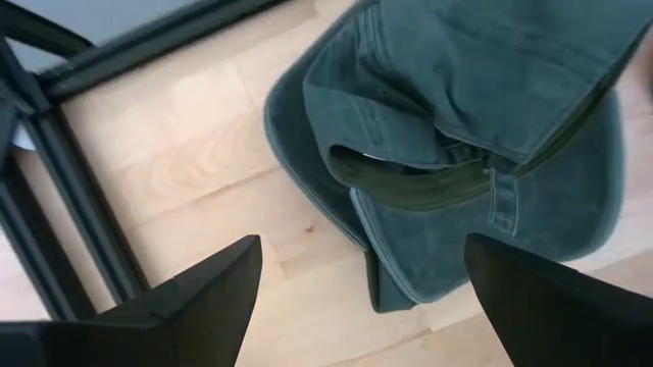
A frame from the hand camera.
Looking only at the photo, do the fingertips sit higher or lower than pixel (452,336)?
higher
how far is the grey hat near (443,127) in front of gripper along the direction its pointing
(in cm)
10.6
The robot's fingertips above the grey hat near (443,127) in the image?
no
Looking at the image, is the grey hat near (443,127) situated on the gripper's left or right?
right
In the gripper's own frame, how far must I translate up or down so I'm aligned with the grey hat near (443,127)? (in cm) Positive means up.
2.0
